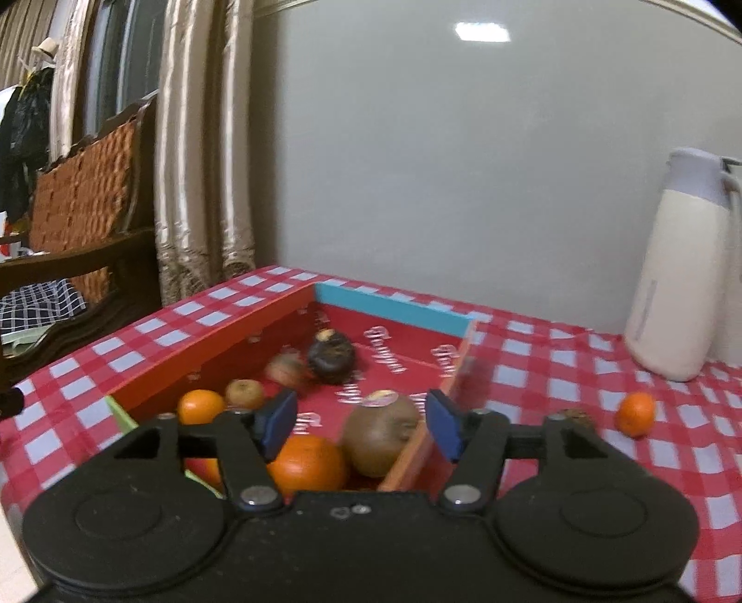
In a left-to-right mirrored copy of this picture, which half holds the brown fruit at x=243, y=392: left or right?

Right

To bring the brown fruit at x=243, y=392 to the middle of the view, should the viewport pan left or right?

Left

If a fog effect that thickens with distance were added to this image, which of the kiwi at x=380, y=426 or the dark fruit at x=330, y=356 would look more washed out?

The dark fruit

